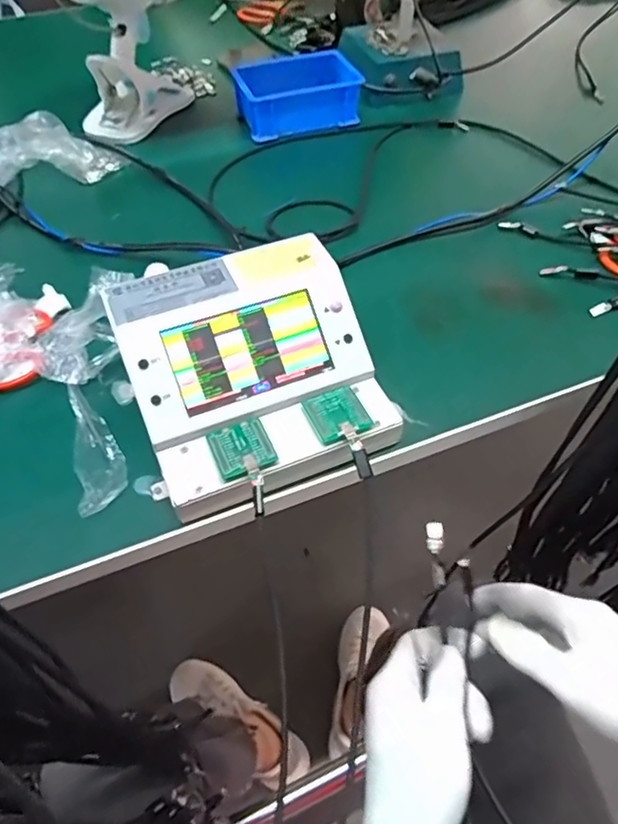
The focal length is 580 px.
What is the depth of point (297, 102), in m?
0.69
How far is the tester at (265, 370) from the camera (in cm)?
42.1
